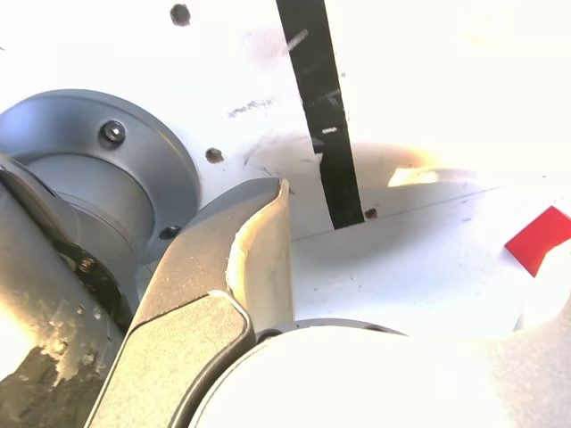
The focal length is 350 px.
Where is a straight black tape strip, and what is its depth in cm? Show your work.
Position in the image: (326, 142)
Edges: (305, 115), (343, 105)
Size in pixels = √((343 − 305)² + (115 − 105)²) = 39 px
Real size ≈ 2.0 cm
Depth = focal length × real size ÷ size in pixels = 350 × 2.0 ÷ 39 = 17.9 cm
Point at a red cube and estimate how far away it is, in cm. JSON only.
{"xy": [541, 240], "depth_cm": 23.1}
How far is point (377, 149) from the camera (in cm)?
19.8
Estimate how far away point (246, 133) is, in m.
0.184
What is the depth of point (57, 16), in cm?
14.4
